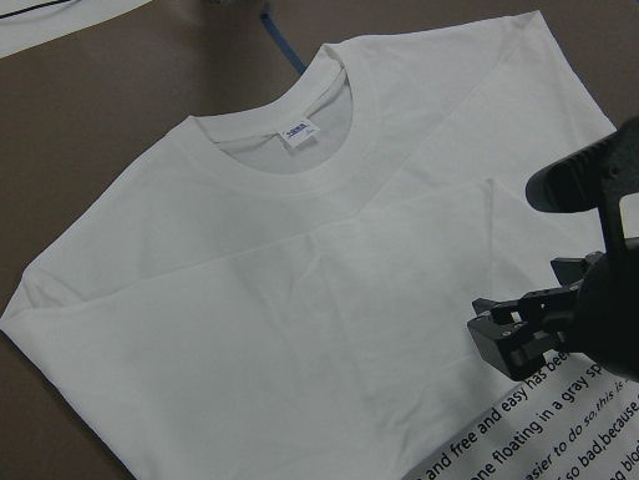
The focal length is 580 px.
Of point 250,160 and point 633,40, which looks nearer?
point 250,160

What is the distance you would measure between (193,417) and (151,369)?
0.044 m

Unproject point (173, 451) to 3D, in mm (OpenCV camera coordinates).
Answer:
(-95, 138, 368)

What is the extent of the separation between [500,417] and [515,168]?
0.221m

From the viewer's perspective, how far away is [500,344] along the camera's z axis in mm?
347

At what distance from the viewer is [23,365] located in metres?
0.377

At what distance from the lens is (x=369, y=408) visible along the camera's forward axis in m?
0.404

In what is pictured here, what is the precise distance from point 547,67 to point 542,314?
335 millimetres

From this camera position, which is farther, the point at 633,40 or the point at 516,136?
the point at 633,40

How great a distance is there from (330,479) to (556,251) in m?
0.266

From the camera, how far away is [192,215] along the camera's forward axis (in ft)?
1.471

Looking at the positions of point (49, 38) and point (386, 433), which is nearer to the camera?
point (386, 433)

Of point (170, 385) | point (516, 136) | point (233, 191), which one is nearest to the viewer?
point (170, 385)

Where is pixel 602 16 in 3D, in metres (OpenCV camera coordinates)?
(0.300, -0.237, 0.639)

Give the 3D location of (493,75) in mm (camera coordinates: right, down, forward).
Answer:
(166, -157, 571)

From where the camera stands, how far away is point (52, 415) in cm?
36.6

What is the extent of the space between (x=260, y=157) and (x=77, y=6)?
34.9 centimetres

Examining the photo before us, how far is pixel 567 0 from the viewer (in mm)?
641

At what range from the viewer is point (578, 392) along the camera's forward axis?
0.436m

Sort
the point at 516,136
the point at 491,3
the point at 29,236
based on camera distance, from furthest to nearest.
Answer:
1. the point at 491,3
2. the point at 516,136
3. the point at 29,236

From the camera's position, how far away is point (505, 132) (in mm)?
541

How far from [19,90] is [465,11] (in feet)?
1.414

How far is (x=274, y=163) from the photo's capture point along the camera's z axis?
483 millimetres
